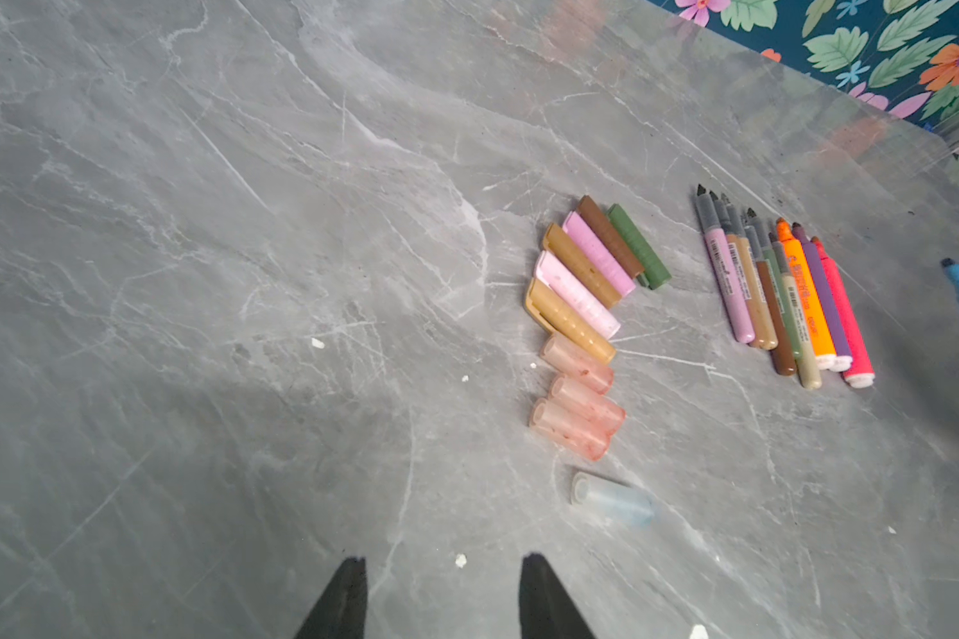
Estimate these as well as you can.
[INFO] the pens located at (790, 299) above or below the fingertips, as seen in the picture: above
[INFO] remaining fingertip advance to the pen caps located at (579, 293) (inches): 6
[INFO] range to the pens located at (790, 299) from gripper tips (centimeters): 34
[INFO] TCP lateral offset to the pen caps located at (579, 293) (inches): right 3
